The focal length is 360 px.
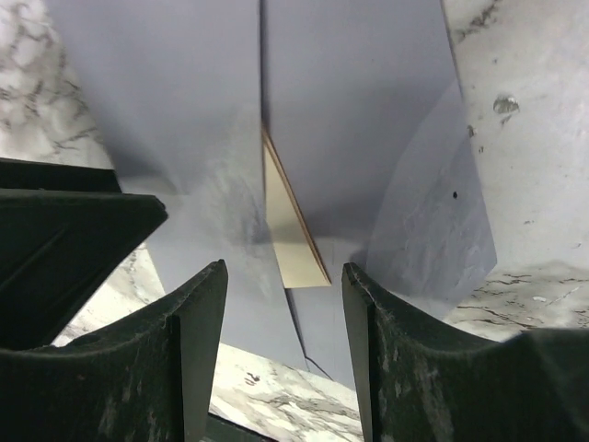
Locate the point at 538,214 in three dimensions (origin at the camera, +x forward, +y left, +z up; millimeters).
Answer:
(106, -72, 3)

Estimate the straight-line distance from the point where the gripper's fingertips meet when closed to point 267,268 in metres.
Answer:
0.030

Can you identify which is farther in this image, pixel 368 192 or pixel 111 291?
pixel 111 291

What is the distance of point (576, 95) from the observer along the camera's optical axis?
0.087 metres

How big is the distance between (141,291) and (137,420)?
20.6cm

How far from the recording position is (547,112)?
9.1 centimetres

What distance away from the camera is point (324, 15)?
101 mm

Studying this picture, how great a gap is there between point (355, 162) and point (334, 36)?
0.040m

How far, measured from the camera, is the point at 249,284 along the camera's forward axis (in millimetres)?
192

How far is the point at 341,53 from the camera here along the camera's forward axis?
10.5 centimetres

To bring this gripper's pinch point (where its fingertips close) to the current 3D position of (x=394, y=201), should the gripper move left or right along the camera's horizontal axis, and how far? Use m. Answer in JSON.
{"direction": "right", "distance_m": 0.040}

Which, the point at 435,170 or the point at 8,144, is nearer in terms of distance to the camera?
the point at 435,170

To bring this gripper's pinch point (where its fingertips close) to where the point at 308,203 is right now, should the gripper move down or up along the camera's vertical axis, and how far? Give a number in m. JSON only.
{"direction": "up", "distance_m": 0.027}

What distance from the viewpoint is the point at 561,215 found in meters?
0.104

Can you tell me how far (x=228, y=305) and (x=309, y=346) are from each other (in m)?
0.053

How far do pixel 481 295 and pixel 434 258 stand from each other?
2.2cm

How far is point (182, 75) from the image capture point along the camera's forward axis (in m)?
0.135

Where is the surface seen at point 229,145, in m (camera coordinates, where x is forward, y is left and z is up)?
(0.144, 0.027, 0.031)

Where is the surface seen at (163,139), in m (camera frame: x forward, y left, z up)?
(0.159, 0.059, 0.037)

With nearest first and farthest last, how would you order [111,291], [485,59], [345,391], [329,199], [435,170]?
[485,59] → [435,170] → [329,199] → [345,391] → [111,291]

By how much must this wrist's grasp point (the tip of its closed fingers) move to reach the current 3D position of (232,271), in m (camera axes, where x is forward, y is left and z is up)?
(0.043, 0.029, -0.006)

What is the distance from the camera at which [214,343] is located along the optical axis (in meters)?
0.128

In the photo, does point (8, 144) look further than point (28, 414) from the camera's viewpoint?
Yes

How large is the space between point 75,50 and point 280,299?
5.75 inches

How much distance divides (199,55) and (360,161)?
0.223 feet

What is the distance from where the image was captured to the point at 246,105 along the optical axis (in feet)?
0.427

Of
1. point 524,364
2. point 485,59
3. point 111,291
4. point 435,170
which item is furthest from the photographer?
point 111,291
